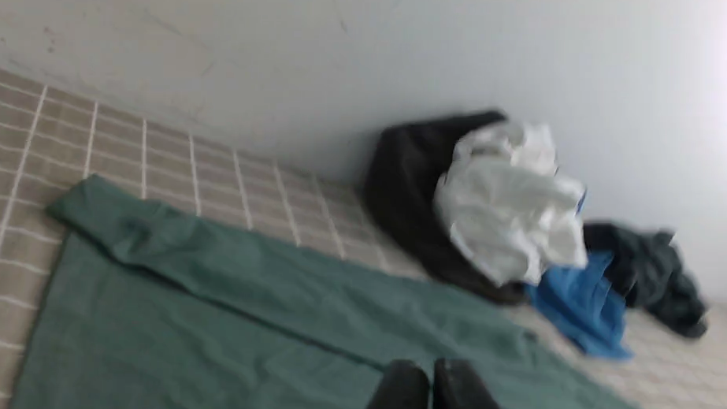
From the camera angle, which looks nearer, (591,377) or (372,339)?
(372,339)

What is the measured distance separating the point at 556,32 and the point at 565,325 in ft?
1.119

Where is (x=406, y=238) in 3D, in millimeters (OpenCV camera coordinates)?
(46, 36, 760)

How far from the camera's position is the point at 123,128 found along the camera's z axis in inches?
28.61

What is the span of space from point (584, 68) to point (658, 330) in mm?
359

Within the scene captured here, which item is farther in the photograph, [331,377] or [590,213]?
[590,213]

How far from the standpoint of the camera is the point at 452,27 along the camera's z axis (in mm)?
801

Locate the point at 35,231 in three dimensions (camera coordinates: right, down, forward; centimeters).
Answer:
(-23.4, 2.0, 53.1)

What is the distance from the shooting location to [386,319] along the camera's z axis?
60.9 cm

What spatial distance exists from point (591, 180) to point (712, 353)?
0.948 ft

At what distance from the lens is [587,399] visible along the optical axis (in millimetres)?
648

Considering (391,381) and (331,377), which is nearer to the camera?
(391,381)

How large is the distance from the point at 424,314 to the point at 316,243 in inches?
5.01

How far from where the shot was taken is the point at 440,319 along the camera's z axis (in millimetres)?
645

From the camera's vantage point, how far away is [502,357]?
63.7 centimetres

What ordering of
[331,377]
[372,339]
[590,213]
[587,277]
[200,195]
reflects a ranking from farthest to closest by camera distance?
[590,213], [587,277], [200,195], [372,339], [331,377]

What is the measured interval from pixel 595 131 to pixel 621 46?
0.370 ft

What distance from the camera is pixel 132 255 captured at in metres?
0.538

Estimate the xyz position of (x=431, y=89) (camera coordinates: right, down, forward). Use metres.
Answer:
(0.079, -0.135, 0.834)

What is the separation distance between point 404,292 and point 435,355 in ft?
0.282

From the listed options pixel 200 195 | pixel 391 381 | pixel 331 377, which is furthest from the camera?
pixel 200 195

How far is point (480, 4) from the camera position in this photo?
31.27 inches

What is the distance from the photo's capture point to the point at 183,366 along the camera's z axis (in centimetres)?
47.2
